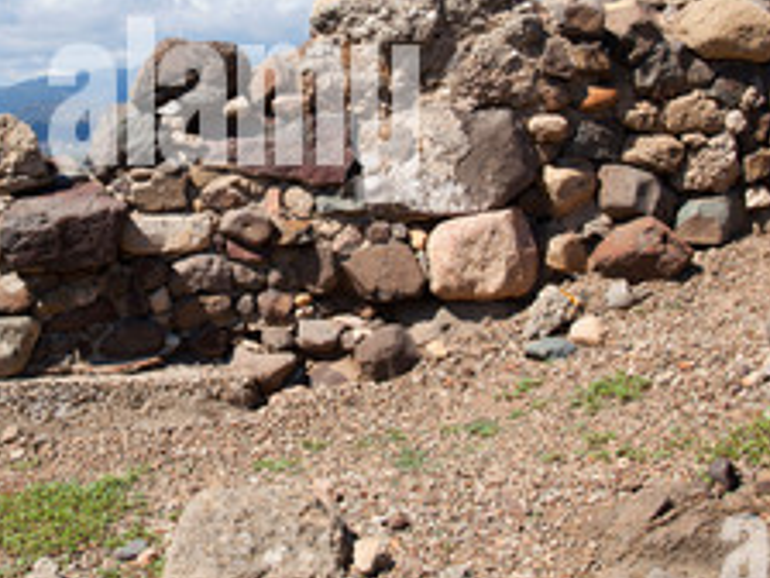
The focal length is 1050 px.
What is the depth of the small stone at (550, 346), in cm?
649.2
